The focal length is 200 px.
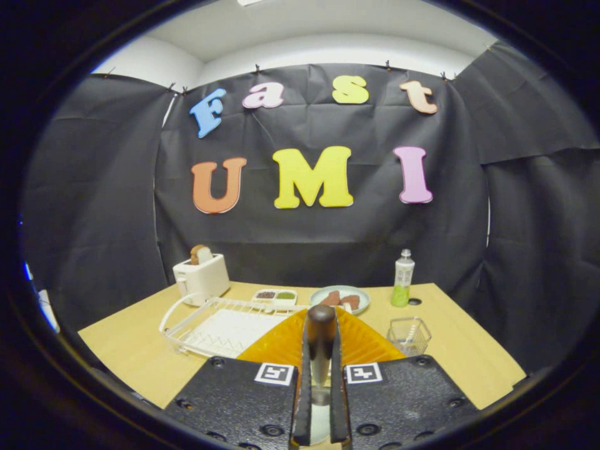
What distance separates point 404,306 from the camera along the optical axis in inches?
20.31

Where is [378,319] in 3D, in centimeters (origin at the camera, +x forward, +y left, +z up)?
(47.4, -21.3, -30.3)

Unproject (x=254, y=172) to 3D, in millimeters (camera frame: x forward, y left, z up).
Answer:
(862, 207, 270)

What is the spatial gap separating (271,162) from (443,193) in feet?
2.602

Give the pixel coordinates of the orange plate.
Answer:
(279, 344)

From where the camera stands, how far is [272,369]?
52 millimetres

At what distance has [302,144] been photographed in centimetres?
82.8

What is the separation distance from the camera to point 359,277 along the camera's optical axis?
0.819 meters

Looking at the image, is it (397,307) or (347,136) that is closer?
(397,307)

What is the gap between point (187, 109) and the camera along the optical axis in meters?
0.881

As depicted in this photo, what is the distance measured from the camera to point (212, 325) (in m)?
0.445

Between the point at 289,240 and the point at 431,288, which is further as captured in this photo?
the point at 289,240

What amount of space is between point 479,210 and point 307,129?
93.7cm

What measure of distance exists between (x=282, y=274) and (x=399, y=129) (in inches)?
37.36

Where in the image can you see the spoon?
(321,334)

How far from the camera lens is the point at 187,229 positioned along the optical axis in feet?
2.964

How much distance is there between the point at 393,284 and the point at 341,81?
3.943 ft

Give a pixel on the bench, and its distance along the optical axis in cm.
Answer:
(454, 350), 25.0 cm

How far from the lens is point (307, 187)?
0.838 meters

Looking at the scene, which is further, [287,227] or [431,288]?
[287,227]

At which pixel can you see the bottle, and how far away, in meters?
(403, 278), 0.518 meters
